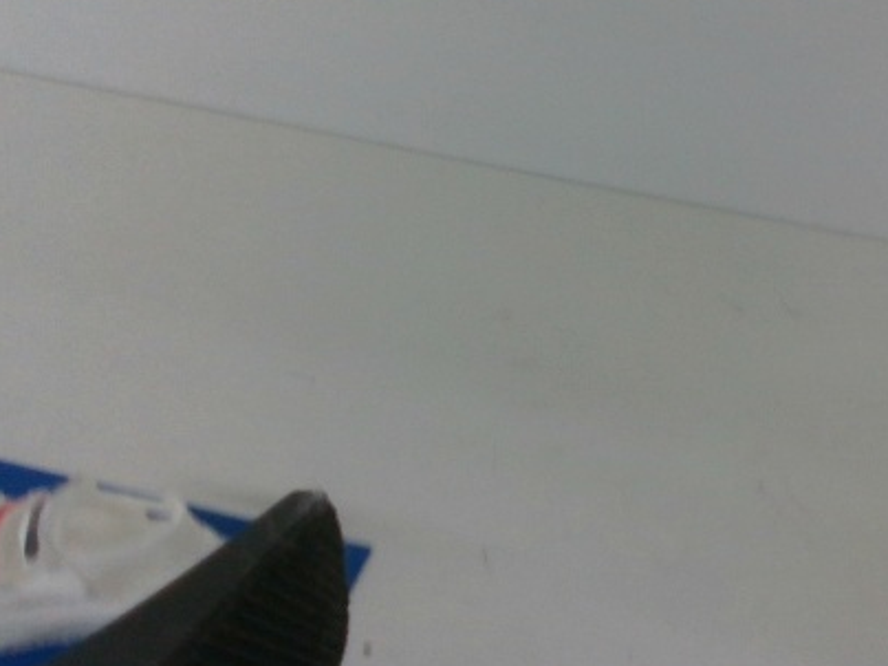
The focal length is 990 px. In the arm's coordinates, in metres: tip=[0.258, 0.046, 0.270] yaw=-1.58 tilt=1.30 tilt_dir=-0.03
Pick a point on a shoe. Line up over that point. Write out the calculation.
Shoe: at (25, 545)
Spot straight below the gripper: below the image
Gap right in the image ≈ -0.199 m
Gap up in the image ≈ 0.159 m
Image right, in the arm's axes = (cos(yaw), sin(yaw)) = (cos(-1.58), sin(-1.58)) = (-0.009, -1.000)
Image up, in the arm's axes = (-sin(yaw), cos(yaw)) = (1.000, -0.009)
Move = gap right · image right + gap up · image up = -0.199 · (-0.009, -1.000) + 0.159 · (1.000, -0.009) = (0.161, 0.198) m
New position = tip + move = (0.258, 0.046) + (0.161, 0.198) = (0.419, 0.244) m
Distance to move = √(0.161² + 0.198²) = 0.255 m
Lined up already (within 0.02 m)? 0.255 ≥ 0.02, so no
